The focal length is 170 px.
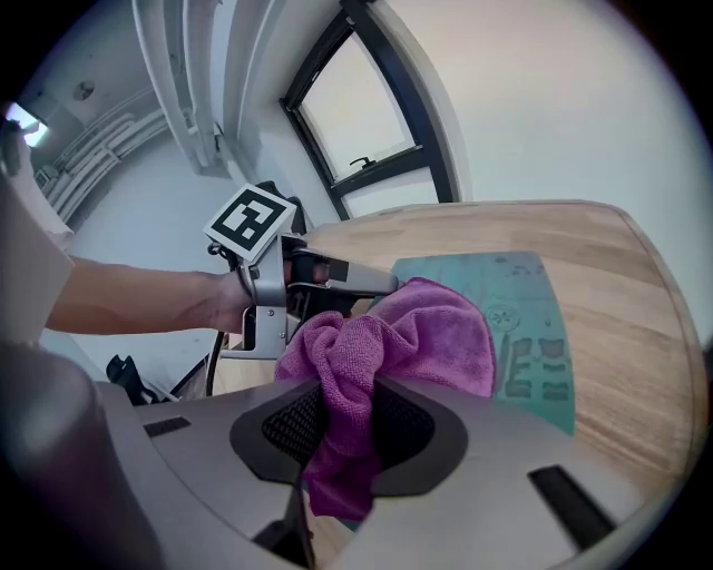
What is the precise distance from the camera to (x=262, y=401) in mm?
62

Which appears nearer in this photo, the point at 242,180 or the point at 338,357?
the point at 338,357

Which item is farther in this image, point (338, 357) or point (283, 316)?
point (283, 316)

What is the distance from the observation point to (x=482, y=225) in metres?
0.260

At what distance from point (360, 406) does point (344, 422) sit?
14 millimetres

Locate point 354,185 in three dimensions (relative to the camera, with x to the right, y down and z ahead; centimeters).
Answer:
(0.9, -74.7, 104.9)

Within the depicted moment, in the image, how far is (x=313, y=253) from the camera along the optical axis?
142mm

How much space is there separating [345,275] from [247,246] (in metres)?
0.086

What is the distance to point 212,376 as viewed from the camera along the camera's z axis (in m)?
0.150

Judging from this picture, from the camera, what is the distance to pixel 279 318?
138 mm

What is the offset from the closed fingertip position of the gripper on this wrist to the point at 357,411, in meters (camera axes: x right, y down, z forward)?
(0.009, 0.013, -0.025)

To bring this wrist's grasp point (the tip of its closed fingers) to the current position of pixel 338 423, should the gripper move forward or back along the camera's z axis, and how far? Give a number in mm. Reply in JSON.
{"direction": "back", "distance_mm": 22}

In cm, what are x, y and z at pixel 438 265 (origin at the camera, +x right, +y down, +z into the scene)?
(9.8, -3.1, 18.0)

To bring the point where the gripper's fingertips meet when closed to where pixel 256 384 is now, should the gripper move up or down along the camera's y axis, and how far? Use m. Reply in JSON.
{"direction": "down", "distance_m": 0.081}

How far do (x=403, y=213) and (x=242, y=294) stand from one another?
1.714 feet

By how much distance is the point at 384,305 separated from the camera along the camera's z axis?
0.130 m

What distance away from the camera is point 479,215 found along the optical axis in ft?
0.958

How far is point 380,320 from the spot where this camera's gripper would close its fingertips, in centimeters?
4.3

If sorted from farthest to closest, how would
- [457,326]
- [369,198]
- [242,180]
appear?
[242,180] > [369,198] > [457,326]

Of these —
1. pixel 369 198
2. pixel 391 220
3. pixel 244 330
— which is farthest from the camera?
pixel 369 198

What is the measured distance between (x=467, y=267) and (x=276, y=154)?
1.417m

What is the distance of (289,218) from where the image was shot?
0.446ft

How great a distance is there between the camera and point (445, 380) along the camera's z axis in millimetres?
96

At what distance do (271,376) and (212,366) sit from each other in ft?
0.266

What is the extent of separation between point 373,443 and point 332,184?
1456mm

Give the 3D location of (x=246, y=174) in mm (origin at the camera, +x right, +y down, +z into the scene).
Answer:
(-1094, -1218, 1340)

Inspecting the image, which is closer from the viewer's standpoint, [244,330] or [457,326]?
[457,326]
